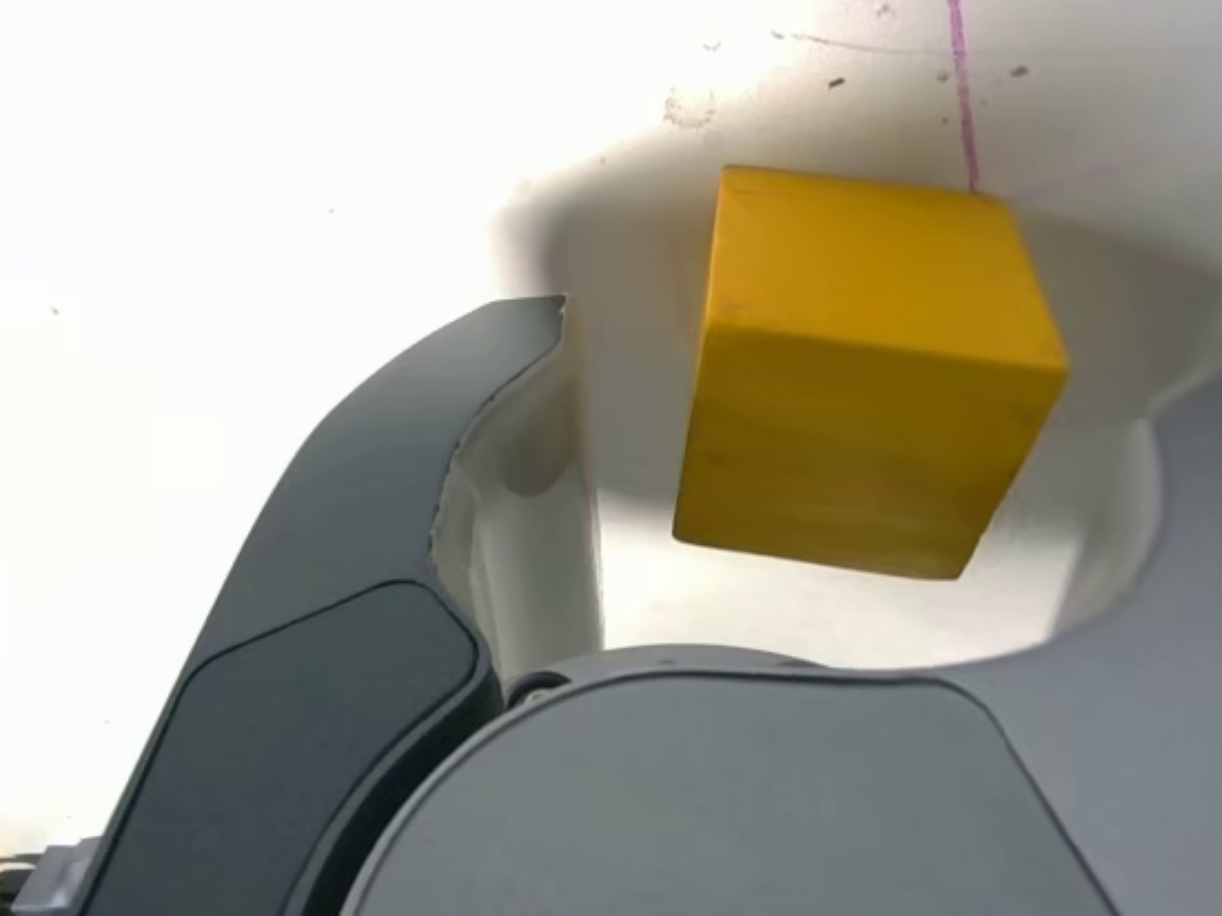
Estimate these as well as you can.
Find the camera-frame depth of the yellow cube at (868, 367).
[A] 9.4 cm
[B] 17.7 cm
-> A
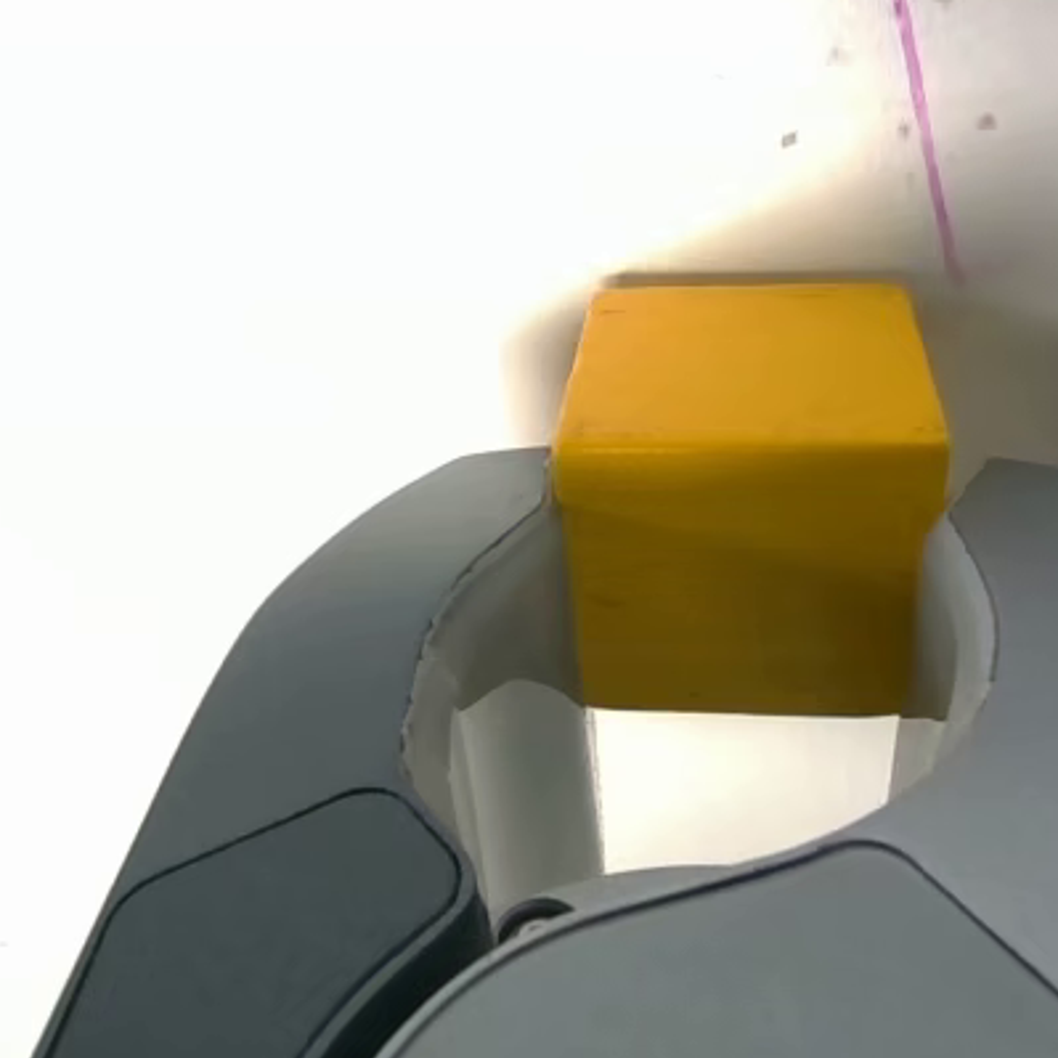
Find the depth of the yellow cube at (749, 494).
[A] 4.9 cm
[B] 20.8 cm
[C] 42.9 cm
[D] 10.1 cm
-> D
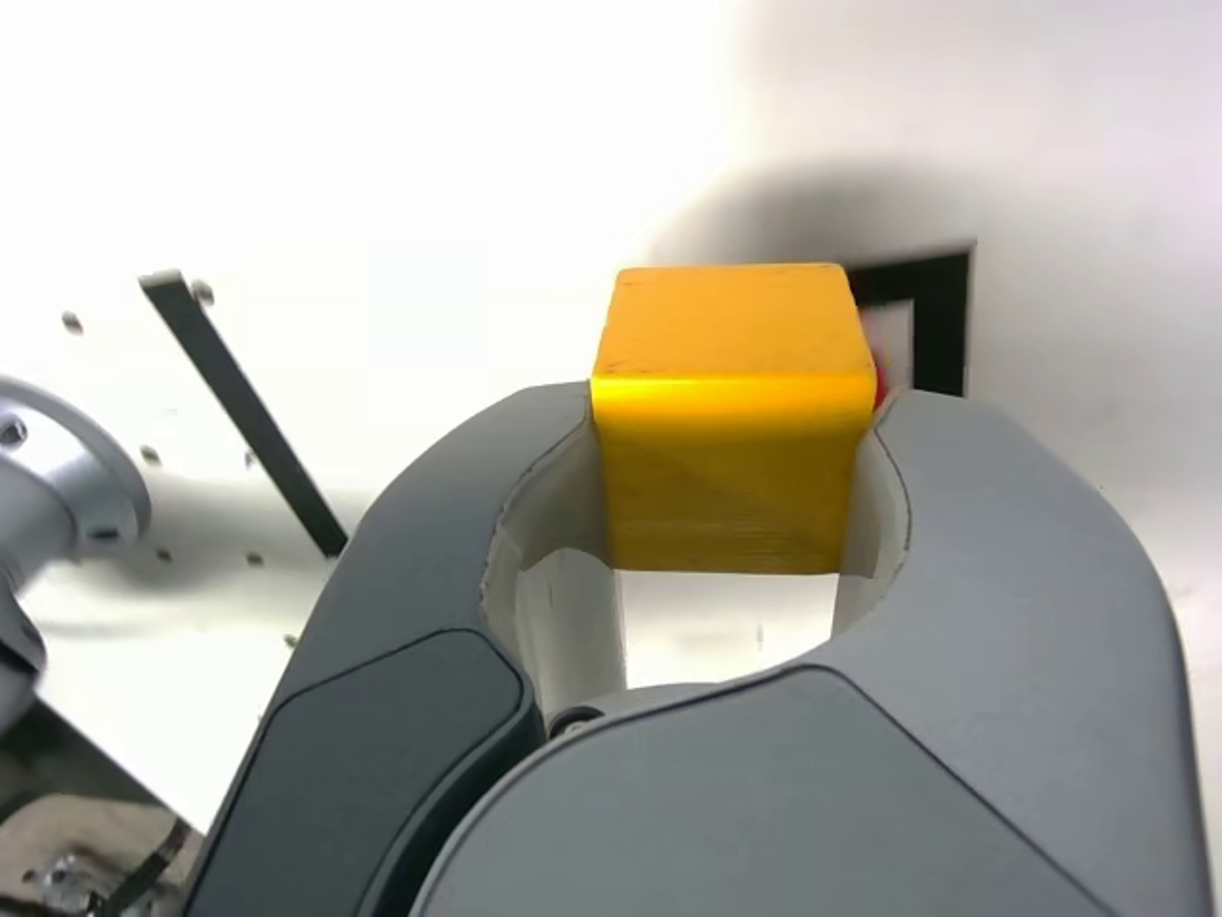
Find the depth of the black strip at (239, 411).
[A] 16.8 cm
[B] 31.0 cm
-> B
